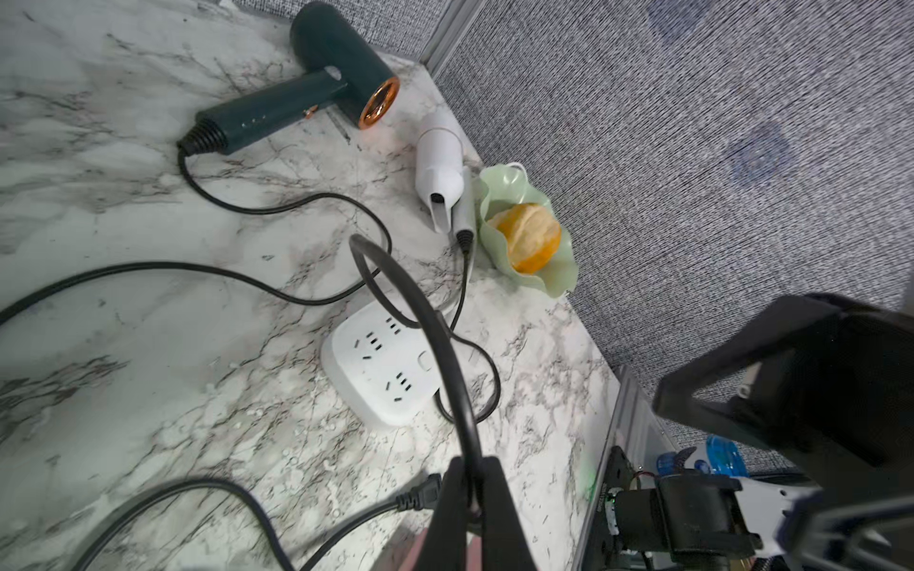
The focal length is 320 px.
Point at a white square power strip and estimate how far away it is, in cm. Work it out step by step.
Position in the image: (379, 363)
Opposite edges: (345, 320), (419, 409)
Apparent size = sqrt((419 - 345)^2 + (409 - 320)^2) = 116 px
Actual size: about 9.4 cm
Depth = focal length * actual size / apparent size = 320 * 9.4 / 116 = 25.9 cm
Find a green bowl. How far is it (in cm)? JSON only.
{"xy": [506, 189], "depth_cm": 54.4}
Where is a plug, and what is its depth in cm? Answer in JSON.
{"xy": [420, 498], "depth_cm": 7.3}
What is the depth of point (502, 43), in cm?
59.1
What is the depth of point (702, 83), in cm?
47.4
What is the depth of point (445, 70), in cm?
66.1
